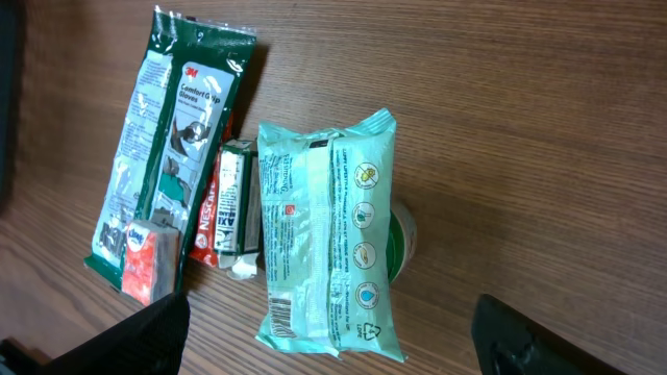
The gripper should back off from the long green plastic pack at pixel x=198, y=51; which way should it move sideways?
right

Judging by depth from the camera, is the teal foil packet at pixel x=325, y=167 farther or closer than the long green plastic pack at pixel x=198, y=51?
closer

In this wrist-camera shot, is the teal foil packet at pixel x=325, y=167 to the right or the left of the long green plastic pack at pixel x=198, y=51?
right

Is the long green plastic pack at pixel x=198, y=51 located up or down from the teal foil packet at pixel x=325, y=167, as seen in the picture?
up

